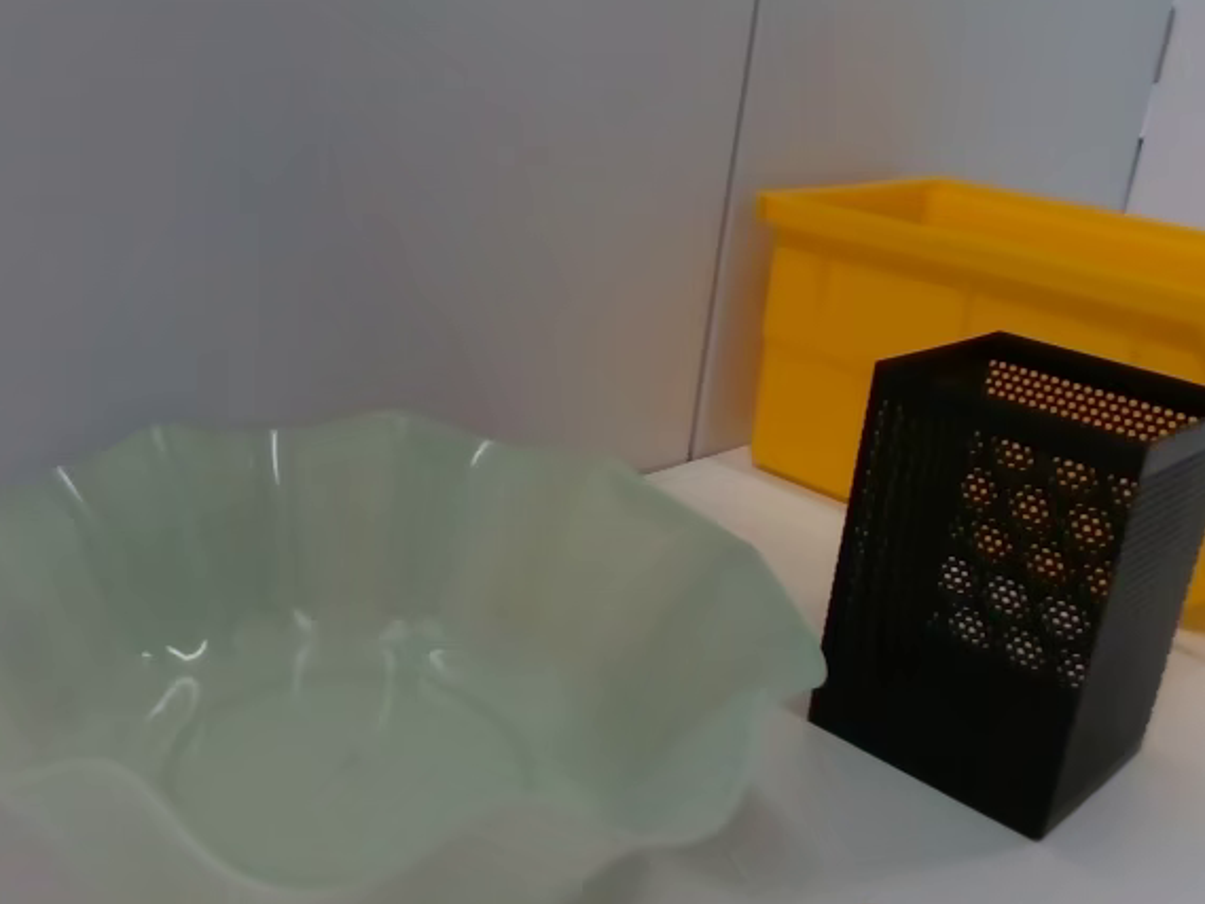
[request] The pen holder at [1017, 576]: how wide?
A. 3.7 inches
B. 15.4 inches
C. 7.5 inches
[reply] A
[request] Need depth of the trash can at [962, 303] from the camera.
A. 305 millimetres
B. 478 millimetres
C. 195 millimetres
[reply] B
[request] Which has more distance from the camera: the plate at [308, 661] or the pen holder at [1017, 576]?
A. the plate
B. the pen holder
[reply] A
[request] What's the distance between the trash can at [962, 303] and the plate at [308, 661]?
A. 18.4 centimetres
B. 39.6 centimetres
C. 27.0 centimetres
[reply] C
